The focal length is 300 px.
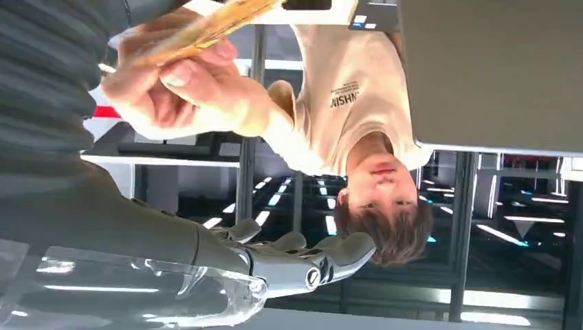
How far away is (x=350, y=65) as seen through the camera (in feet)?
2.39

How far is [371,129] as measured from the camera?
2.409 feet

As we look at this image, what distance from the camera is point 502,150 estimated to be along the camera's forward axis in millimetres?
173

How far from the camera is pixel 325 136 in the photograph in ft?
2.45

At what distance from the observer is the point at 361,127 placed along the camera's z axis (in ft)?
2.40

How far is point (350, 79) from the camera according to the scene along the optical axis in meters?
0.73
